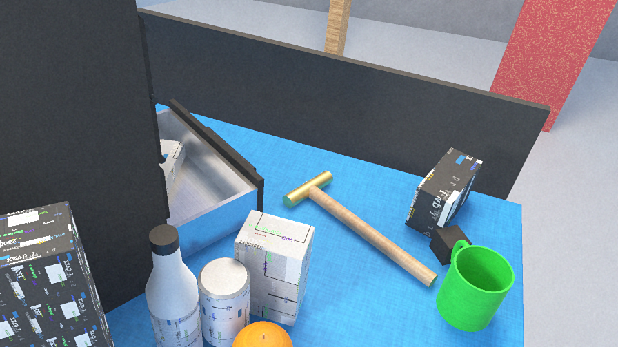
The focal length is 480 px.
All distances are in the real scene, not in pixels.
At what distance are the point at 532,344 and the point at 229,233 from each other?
4.628ft

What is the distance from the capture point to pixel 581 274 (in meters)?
2.009

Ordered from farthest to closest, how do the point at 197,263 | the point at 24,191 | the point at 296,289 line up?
the point at 197,263
the point at 296,289
the point at 24,191

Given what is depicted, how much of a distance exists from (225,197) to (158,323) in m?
0.329

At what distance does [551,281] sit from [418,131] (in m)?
1.246

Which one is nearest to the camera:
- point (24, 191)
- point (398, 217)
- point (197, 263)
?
point (24, 191)

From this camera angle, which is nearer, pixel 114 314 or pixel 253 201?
pixel 114 314

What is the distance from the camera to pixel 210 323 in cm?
63.2

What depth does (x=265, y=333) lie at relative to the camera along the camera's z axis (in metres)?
0.610

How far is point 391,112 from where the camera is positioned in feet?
3.622

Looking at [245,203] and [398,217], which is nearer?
[245,203]

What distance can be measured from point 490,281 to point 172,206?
54.0 cm

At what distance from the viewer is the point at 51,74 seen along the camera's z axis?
1.489 ft

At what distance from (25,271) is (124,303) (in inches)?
12.93

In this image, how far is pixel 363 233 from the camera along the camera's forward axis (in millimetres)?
833

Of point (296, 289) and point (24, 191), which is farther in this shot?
point (296, 289)

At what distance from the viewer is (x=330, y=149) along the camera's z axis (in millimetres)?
1223

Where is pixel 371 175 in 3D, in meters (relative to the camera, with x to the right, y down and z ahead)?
(0.126, 0.005, 0.980)

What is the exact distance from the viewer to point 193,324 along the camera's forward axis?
23.60 inches

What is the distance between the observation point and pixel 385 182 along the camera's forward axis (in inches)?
38.13

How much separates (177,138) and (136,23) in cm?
49.0

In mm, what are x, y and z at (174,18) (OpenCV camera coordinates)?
(-318, -368, 1146)

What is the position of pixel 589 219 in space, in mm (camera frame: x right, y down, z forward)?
(1316, 215, 2272)
